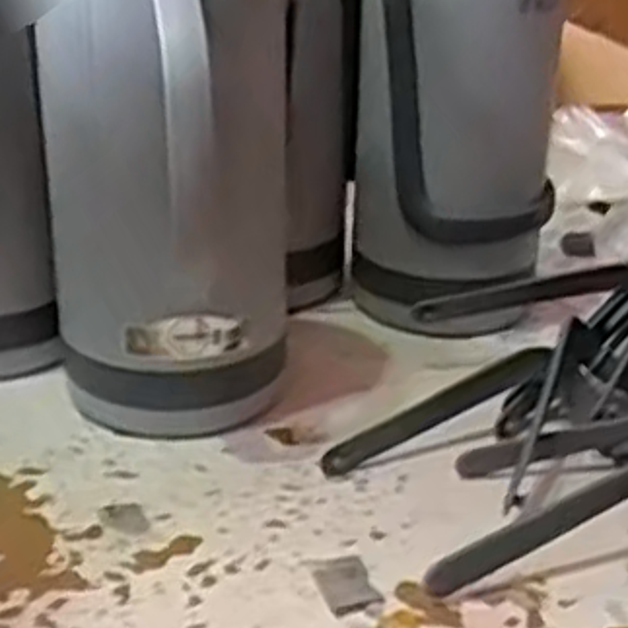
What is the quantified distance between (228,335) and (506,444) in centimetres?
20.6

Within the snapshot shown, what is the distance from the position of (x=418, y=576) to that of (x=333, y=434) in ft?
0.527

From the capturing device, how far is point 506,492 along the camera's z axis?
0.711m

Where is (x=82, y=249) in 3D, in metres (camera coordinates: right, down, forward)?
(-0.150, -0.041, 0.756)

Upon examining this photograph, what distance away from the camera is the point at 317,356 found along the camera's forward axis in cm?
95.6

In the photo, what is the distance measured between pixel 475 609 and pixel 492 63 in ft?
1.334

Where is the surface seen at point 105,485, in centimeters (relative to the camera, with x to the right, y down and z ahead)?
(-13.4, 11.1, 74.3)

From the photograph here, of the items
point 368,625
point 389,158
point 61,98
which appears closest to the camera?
point 368,625

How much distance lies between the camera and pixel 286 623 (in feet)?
2.034

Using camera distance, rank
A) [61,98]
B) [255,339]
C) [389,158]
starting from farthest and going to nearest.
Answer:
1. [389,158]
2. [255,339]
3. [61,98]

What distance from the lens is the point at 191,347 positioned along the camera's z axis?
773mm

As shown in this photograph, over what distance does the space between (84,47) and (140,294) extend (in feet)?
0.523

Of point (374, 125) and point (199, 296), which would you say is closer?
point (199, 296)

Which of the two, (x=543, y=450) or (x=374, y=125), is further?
(x=374, y=125)

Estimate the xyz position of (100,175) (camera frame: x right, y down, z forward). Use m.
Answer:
(-0.130, -0.084, 0.713)

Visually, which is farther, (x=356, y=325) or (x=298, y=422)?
(x=356, y=325)

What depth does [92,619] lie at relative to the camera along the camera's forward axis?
625mm

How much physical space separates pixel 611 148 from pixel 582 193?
74 millimetres

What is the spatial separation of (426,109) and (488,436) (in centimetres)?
25.4

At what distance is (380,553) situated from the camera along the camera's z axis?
0.682 metres

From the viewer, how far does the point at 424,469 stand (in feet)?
2.502

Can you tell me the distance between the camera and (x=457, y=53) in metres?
0.843

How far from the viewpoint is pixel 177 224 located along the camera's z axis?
0.694 metres
